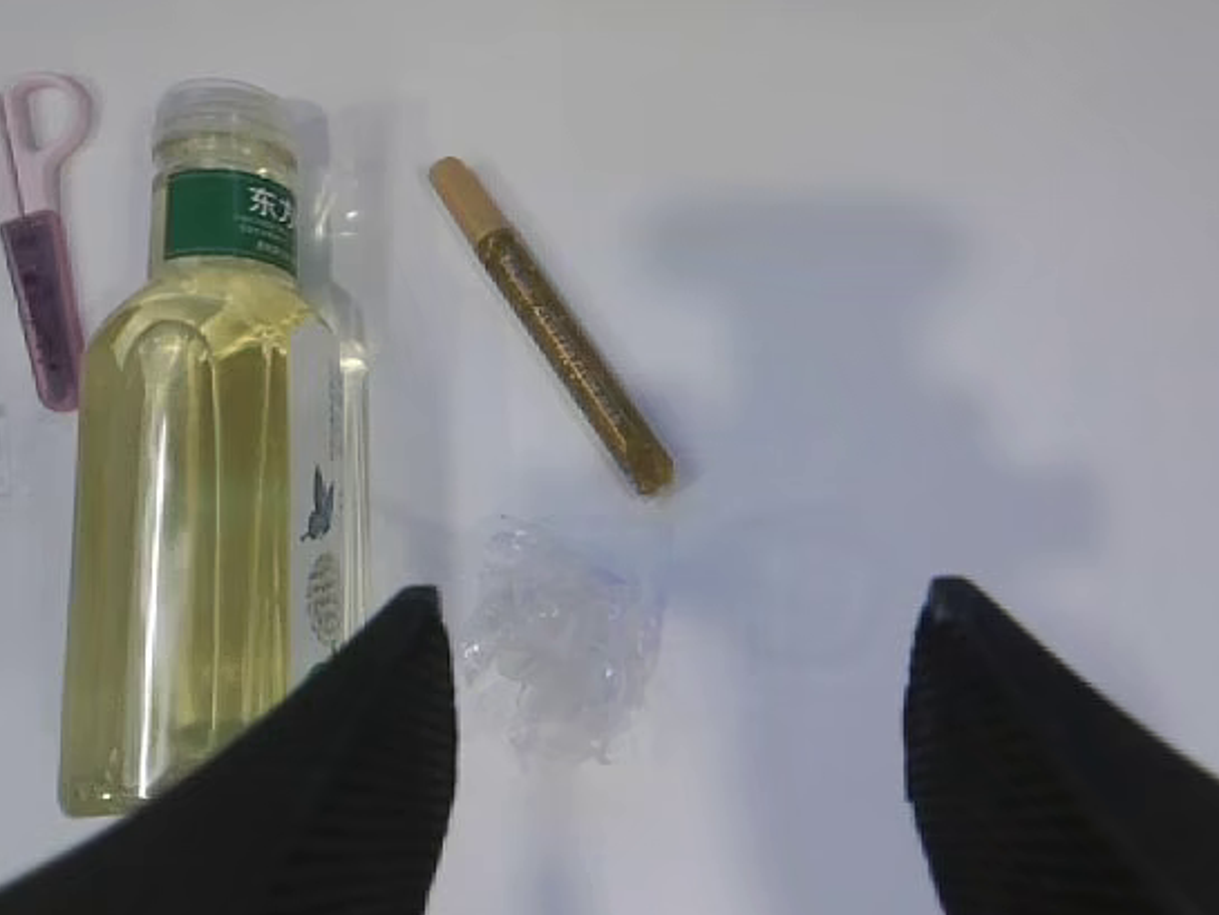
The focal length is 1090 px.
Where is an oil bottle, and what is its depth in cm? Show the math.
Position in the image: (200, 450)
Edges: (76, 446), (368, 459)
Span in pixels = sqrt((368 - 76)^2 + (459 - 446)^2) = 292 px
Actual span ≈ 8.0 cm
Depth = focal length * actual span / span in pixels = 1090 * 8.0 / 292 = 29.9 cm
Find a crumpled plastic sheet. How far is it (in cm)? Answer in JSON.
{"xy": [558, 638], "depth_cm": 32.0}
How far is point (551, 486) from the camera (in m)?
0.333
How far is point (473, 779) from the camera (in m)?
0.312
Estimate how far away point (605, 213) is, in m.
0.356
